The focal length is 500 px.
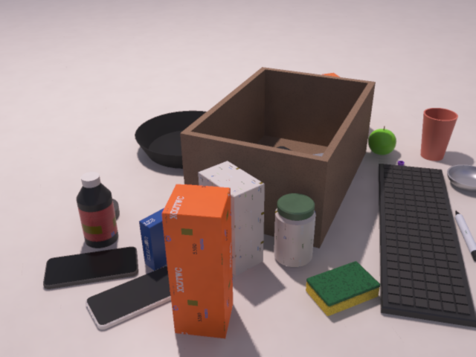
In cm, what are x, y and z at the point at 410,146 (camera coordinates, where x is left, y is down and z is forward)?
(-40.5, -7.6, 118.1)

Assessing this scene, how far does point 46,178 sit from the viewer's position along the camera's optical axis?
107.2 cm

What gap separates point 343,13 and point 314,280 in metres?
1.852

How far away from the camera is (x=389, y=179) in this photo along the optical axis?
1.019 metres

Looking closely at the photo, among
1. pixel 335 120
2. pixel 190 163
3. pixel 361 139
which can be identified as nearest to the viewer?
pixel 190 163

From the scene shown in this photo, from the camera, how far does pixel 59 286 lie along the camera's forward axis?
782 millimetres

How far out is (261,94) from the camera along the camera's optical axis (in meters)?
1.158

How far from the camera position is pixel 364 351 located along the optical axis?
2.208 ft

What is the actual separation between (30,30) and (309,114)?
4.927 feet

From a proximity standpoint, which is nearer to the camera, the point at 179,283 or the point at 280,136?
the point at 179,283

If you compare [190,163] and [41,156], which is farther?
[41,156]

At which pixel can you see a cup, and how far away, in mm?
[436,132], 1076 mm

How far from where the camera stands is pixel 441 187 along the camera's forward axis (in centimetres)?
99.3

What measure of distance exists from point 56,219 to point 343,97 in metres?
0.646

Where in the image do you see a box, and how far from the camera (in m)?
[199, 259], 0.626 m

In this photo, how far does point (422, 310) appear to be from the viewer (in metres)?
0.716

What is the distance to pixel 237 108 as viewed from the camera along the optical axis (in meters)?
1.044

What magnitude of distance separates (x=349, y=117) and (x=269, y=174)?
201 mm

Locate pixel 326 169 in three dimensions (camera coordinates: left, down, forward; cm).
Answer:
(-13.7, -1.4, 78.0)
